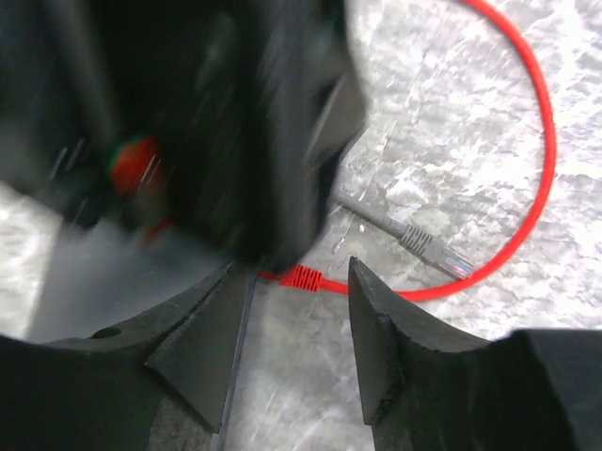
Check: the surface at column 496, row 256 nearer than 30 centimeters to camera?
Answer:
Yep.
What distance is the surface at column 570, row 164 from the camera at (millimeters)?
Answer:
Around 231 millimeters.
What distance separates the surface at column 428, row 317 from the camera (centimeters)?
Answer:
About 8.9 centimeters.
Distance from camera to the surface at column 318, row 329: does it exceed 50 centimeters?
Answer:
Nope.
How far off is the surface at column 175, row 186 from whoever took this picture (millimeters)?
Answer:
Roughly 69 millimeters from the viewpoint.
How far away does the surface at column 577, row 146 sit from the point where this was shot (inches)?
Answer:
Maybe 9.2 inches.
